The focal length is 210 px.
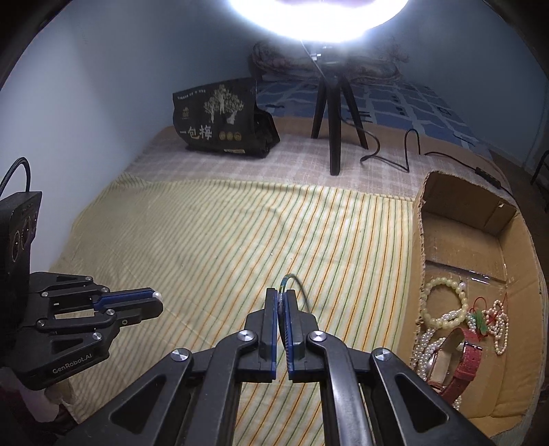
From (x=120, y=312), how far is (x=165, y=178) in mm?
328

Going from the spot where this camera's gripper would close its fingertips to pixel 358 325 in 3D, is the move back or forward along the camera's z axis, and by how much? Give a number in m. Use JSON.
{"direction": "forward", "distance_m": 0.040}

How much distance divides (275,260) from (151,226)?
0.698 feet

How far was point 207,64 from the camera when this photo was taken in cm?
60.1

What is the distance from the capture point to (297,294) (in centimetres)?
19.8

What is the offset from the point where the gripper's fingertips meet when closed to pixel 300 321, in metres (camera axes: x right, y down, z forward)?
(0.010, 0.002, -0.036)

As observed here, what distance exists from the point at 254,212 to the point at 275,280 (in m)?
0.103

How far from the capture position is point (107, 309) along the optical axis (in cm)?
11.4

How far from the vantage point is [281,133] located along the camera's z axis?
41.3cm

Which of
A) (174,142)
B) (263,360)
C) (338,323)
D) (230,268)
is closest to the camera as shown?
(263,360)

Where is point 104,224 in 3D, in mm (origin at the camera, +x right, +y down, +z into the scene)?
(-351, -30, 325)

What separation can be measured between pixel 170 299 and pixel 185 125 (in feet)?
1.217

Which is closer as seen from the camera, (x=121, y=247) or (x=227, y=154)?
(x=121, y=247)

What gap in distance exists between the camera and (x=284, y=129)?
42.4 cm

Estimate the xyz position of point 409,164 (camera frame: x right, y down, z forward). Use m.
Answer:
(0.232, -0.129, 0.300)

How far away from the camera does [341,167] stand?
31.5 centimetres

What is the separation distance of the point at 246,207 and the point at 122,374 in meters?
0.277

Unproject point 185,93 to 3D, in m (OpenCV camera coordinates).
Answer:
(-0.193, -0.307, 0.339)

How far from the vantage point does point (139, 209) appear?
0.328 m

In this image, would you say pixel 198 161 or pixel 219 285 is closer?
pixel 219 285

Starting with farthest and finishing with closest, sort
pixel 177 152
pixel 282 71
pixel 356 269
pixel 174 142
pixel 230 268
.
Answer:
pixel 282 71 → pixel 174 142 → pixel 177 152 → pixel 230 268 → pixel 356 269

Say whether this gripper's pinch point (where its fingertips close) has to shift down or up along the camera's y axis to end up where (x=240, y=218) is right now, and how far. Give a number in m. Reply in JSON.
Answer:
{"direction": "up", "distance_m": 0.064}

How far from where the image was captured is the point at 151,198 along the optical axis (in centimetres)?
34.0

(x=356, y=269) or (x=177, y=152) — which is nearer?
(x=356, y=269)

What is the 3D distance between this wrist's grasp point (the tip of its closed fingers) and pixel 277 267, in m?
0.092

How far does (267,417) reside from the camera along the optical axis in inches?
5.19

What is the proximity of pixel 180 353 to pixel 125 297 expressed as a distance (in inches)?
4.38
